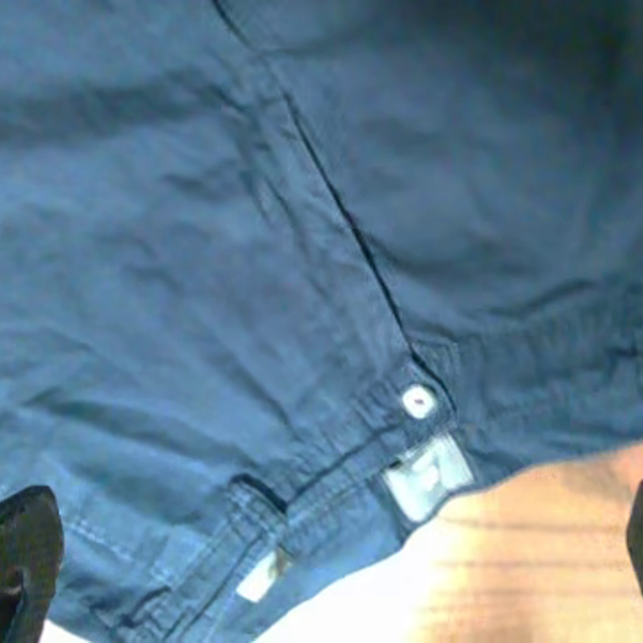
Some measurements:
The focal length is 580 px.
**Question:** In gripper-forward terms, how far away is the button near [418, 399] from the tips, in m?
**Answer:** 0.178 metres from the fingertips.

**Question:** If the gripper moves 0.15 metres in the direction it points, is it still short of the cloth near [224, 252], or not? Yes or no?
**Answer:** Yes.

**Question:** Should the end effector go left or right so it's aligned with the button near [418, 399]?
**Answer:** Right for the button near [418, 399].

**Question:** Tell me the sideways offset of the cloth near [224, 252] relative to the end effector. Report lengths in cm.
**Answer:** I'd say 5.7 centimetres to the left.

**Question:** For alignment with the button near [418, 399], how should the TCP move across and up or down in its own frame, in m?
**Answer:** The gripper should go 0.039 metres to the right and 0.087 metres down.

